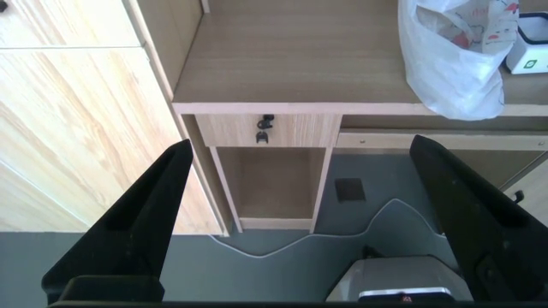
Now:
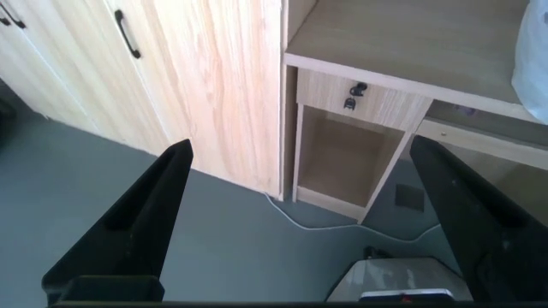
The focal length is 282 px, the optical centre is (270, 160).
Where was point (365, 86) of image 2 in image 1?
[272, 117]
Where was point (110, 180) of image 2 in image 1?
[13, 281]
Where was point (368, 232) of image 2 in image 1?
[323, 238]
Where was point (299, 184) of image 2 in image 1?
[240, 216]
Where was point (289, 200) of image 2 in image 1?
[236, 233]
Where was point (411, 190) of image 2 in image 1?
[349, 183]
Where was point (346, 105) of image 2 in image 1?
[259, 139]
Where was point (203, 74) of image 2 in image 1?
[84, 142]
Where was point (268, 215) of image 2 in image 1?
[217, 256]
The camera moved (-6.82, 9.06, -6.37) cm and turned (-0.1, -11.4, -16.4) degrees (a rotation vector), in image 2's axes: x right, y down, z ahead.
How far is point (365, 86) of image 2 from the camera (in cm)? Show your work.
Match in image 1: (272, 117)
Lens distortion: small
Without the rotation = (272, 117) rotated by (0.1, 11.4, 16.4) degrees = (341, 126)
Shift in y = 126 - 86 = 40 px
Pixels from centre = 126 - 160 = -34 px
Depth = (focal length · move down - pixels from centre · move ahead) / shift = (282 · 9.06 - (-34) · (-6.37)) / 40 = (2554.92 - 216.58) / 40 = 2338.34 / 40 = 58.5 cm
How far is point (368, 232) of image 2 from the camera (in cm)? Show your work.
Match in image 1: (323, 238)
Lens distortion: small
Without the rotation = (323, 238) rotated by (0.1, 11.4, 16.4) degrees = (357, 262)
Shift in y = 262 - 232 = 30 px
Pixels from centre = 262 - 160 = 102 px
Depth = (focal length · move down - pixels from centre · move ahead) / shift = (282 · 9.06 - 102 · (-6.37)) / 30 = (2554.92 - (-649.74)) / 30 = 3204.66 / 30 = 106.8 cm
